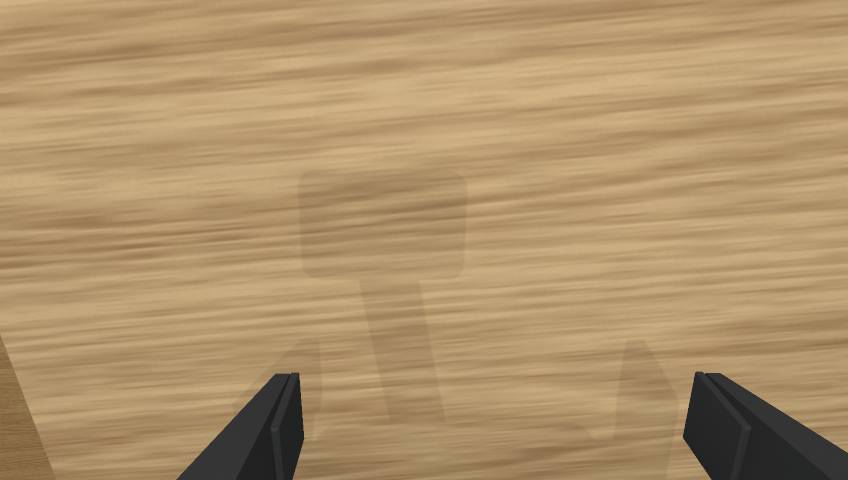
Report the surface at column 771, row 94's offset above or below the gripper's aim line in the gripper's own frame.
up by 6.1 cm

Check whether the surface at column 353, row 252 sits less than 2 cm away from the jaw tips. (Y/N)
N

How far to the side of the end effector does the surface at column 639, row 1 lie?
right by 3.3 cm

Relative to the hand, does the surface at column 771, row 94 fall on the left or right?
right

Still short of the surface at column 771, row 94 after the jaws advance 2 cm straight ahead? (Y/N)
Y

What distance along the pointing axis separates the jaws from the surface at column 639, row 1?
around 3.3 cm

